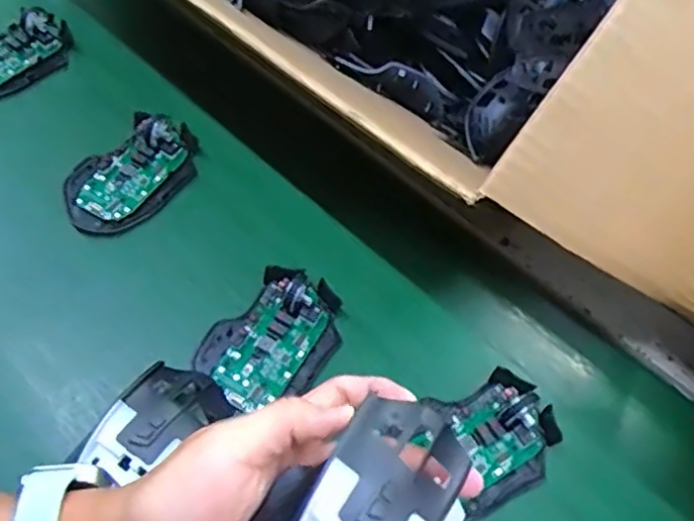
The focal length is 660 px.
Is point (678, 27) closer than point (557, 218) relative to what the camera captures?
Yes

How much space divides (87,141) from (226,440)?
0.427m

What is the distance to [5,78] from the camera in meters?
0.529

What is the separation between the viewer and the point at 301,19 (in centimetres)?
48.2

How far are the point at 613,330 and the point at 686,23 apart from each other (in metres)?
0.224

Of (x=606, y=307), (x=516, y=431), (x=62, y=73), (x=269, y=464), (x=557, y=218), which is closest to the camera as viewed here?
(x=269, y=464)

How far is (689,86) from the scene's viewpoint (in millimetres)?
353

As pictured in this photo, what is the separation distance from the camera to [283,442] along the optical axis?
28.4 centimetres

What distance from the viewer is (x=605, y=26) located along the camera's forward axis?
328 millimetres

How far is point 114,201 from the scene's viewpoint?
1.546 feet

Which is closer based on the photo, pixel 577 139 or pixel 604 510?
pixel 577 139

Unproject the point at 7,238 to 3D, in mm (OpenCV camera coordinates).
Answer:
(-339, -22, 638)

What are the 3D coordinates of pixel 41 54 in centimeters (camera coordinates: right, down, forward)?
(-26.8, -18.1, 56.4)

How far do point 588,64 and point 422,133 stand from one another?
0.162 metres

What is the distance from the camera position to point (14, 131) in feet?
1.853

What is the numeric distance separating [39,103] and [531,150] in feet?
1.397

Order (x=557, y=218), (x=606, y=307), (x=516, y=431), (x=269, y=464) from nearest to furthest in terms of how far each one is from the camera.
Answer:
(x=269, y=464) < (x=557, y=218) < (x=516, y=431) < (x=606, y=307)

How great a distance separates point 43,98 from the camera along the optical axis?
55.7 centimetres

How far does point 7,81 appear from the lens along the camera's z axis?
52.2 cm

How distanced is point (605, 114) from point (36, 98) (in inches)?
17.90

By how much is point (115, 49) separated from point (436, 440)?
0.450m

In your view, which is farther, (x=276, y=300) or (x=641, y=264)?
(x=276, y=300)

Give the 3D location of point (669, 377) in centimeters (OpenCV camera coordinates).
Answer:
(22.3, 8.1, 47.0)
